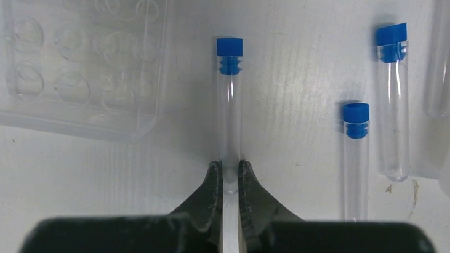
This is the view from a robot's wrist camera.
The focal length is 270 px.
In camera coordinates, the blue-capped tube seen at column 391, row 35 has a depth of 12 centimetres.
